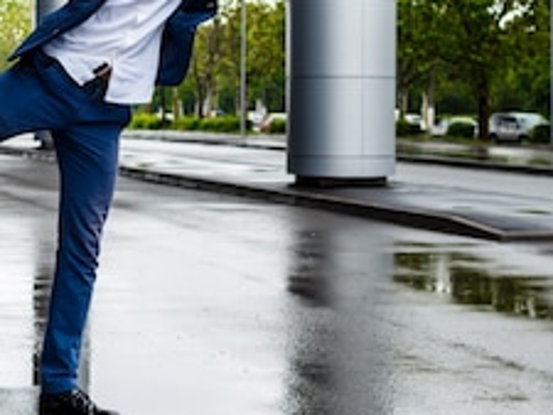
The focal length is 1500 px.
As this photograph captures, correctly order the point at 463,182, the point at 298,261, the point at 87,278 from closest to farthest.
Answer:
1. the point at 87,278
2. the point at 298,261
3. the point at 463,182

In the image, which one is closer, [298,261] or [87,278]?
[87,278]

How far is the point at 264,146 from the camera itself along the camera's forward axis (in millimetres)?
51967

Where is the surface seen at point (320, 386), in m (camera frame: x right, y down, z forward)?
(0.20, 0.84, 7.14)

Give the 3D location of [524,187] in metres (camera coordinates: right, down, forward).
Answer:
(4.36, -0.36, 27.37)

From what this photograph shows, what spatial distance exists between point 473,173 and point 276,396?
88.3ft

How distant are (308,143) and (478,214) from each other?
555cm

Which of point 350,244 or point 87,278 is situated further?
point 350,244

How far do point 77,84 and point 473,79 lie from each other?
200 ft

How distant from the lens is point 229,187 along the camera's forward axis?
23208mm

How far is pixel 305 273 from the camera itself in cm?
1199

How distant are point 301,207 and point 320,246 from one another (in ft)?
18.3

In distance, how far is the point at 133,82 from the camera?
5863 millimetres

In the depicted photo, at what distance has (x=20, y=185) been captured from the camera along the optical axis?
24468 millimetres

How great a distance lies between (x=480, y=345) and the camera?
28.2ft

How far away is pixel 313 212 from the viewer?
19.0 meters

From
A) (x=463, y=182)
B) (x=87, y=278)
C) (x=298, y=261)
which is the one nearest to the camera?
(x=87, y=278)

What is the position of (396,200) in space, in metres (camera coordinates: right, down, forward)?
(1.51, -0.10, 19.39)

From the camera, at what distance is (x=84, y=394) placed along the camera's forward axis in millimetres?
6270

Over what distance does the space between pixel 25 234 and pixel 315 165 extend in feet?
25.9

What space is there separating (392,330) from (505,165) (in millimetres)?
27787

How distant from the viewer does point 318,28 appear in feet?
72.4
